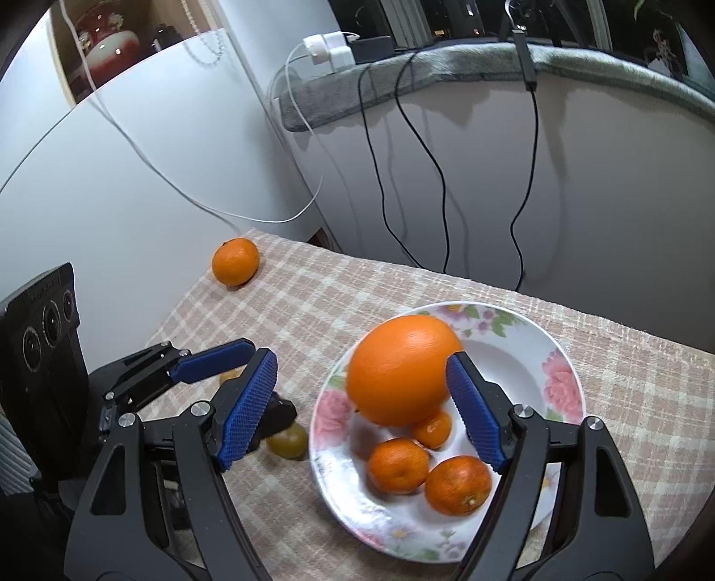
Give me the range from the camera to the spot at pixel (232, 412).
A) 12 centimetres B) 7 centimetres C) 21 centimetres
B
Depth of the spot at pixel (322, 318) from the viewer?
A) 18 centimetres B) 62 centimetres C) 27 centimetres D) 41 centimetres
C
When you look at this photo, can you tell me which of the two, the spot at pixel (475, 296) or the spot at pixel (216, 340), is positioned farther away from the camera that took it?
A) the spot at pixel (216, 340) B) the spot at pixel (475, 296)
A
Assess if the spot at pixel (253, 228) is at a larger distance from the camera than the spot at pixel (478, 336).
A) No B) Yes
B
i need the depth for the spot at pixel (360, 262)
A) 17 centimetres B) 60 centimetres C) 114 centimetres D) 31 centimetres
D
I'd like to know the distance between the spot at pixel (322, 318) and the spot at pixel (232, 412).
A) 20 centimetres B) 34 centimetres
A
